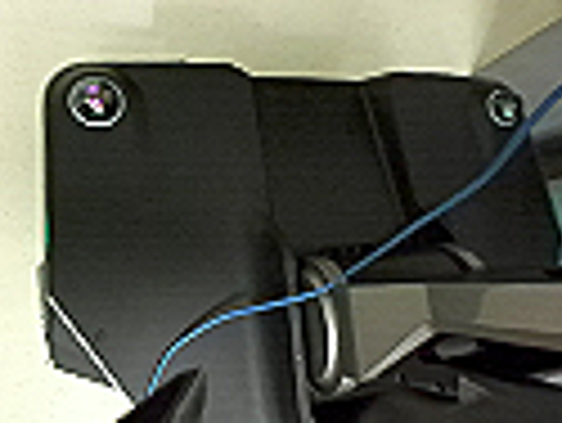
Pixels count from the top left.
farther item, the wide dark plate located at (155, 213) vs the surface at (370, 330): wide dark plate located at (155, 213)
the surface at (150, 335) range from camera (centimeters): 38
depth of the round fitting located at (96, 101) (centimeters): 41
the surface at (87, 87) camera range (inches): 16
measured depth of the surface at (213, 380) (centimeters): 38
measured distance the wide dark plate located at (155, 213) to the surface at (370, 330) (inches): 9
